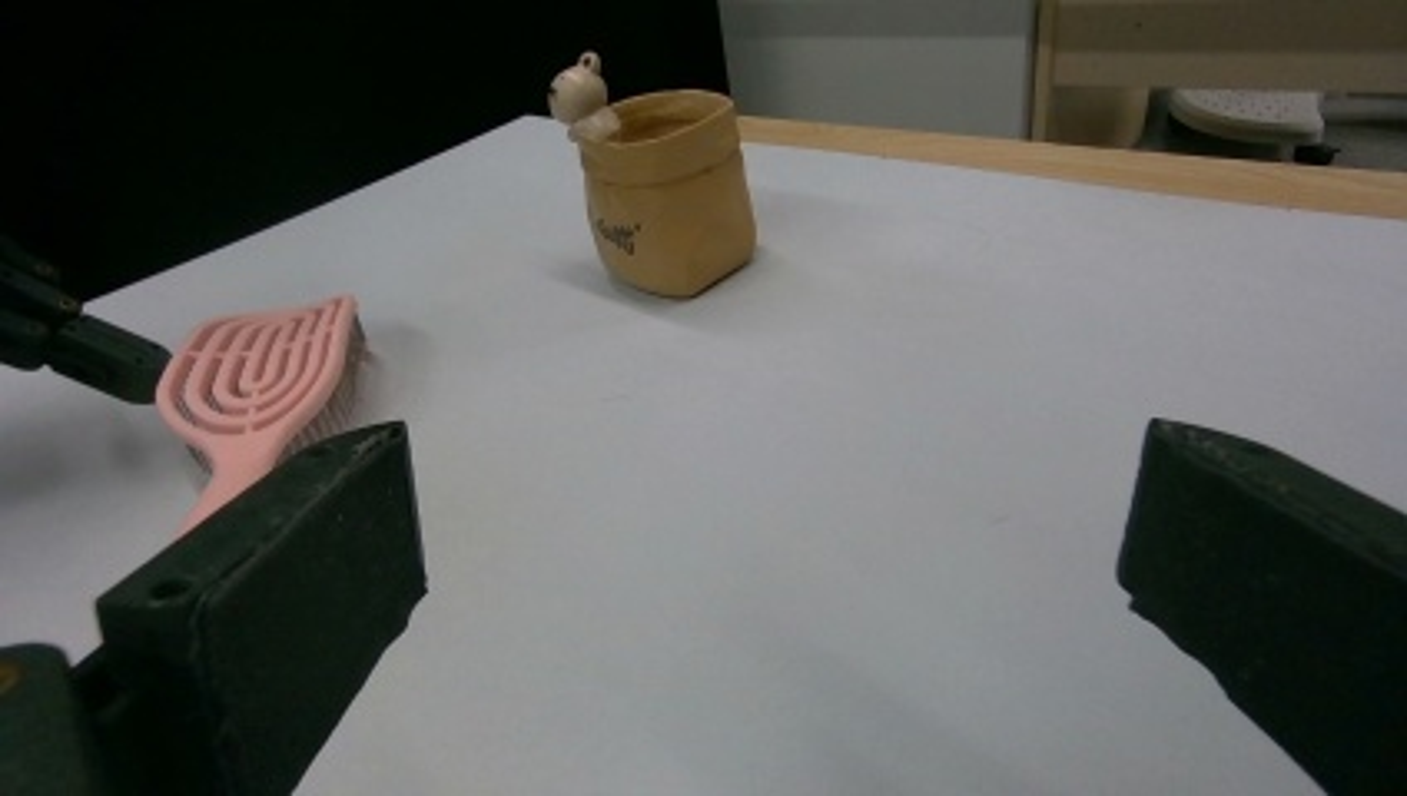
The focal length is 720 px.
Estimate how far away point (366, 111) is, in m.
1.214
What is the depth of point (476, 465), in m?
0.273
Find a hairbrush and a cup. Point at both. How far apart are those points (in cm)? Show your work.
Hairbrush: pixel (260, 376), depth ≈ 30.0 cm
Cup: pixel (671, 190), depth ≈ 31.2 cm
Difference across the image ≈ 19.0 cm
Depth difference = 31.2 − 30.0 = 1.2 cm
Total distance = √(difference across the image² + depth difference²) = √(19.0² + 1.2²) = 19.0 cm
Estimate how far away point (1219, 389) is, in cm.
22.7
